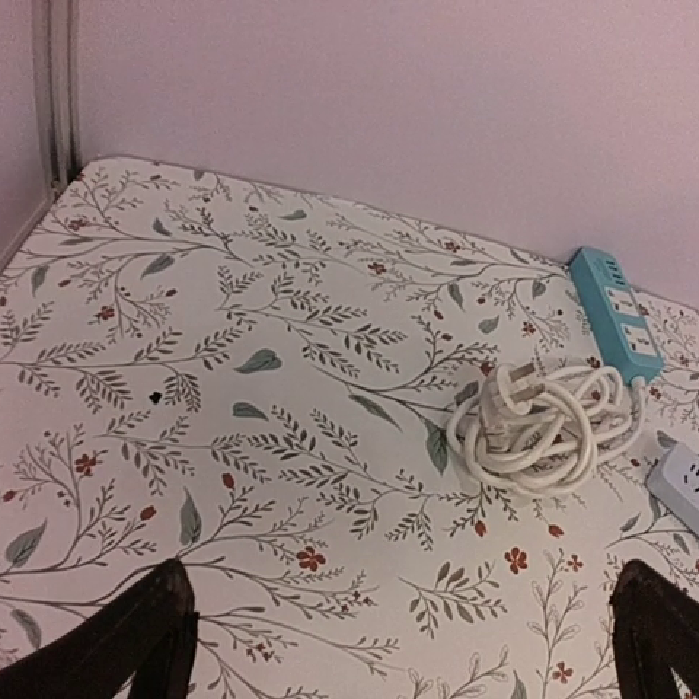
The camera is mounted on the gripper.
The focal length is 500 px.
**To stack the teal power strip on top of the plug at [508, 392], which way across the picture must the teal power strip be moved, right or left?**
left

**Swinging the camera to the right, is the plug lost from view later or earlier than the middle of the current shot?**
later

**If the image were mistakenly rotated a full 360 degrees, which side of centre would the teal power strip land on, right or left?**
right

